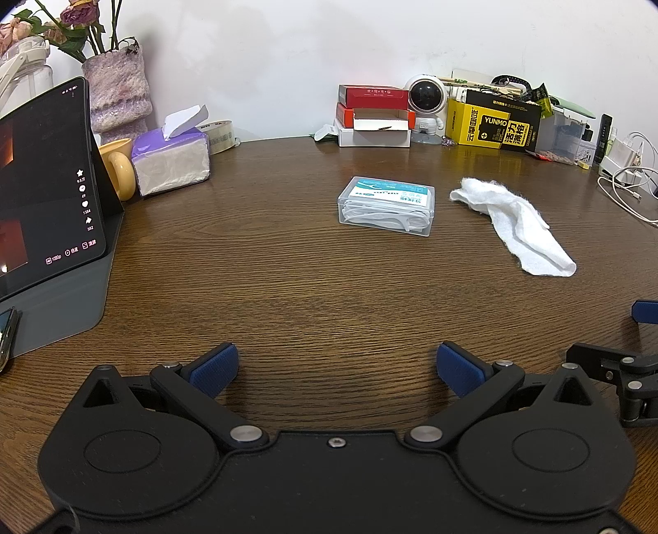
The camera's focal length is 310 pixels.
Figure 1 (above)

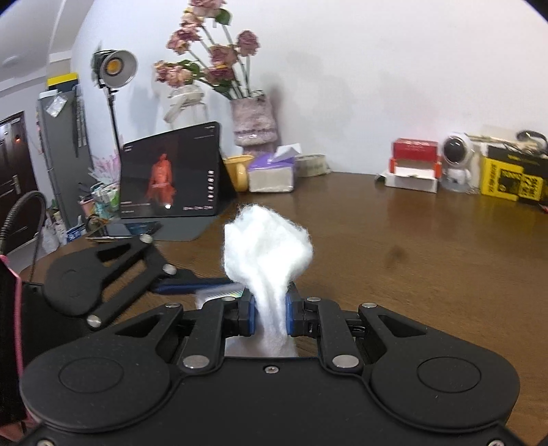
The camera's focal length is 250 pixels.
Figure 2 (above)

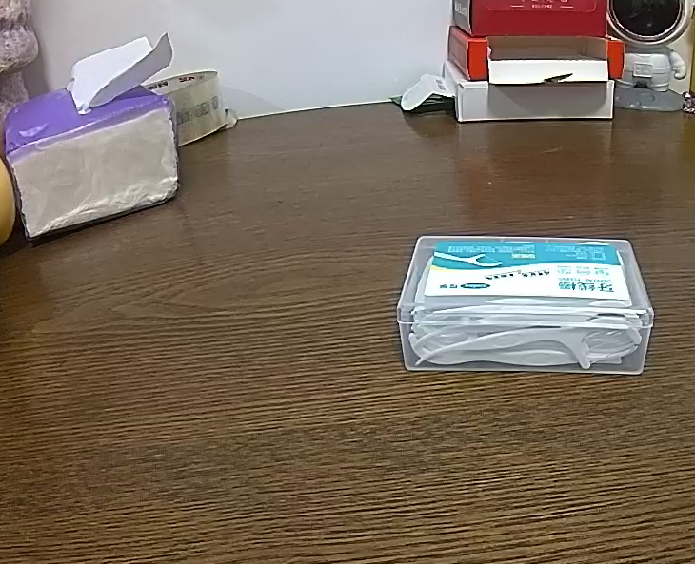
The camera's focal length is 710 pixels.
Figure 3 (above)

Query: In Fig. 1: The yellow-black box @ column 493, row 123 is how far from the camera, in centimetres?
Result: 48.0
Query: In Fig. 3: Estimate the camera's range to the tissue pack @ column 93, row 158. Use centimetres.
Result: 39.1
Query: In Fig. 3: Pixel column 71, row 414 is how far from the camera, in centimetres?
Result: 23.6
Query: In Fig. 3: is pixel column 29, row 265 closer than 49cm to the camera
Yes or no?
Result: Yes
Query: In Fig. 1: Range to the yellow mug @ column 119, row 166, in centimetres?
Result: 28.2
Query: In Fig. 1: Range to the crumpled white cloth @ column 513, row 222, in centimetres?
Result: 24.9
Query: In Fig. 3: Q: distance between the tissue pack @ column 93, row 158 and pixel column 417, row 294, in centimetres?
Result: 25.0
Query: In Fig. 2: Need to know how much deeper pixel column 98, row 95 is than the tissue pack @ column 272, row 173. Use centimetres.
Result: 112.6
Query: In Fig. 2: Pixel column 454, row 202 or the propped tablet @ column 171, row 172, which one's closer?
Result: pixel column 454, row 202
